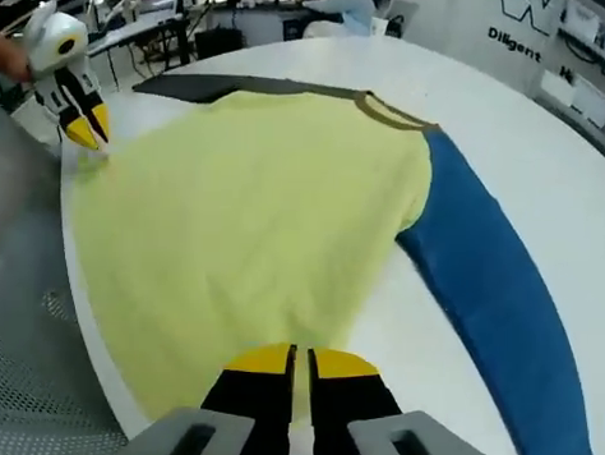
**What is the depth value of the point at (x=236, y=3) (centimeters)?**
195.8 cm

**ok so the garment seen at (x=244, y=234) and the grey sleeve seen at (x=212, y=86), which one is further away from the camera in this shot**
the grey sleeve

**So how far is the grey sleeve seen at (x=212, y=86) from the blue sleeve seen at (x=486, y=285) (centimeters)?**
49.2 cm

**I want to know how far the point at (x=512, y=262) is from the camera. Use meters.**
0.194 m

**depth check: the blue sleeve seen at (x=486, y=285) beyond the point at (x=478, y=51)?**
no

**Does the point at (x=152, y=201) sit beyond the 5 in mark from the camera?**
yes

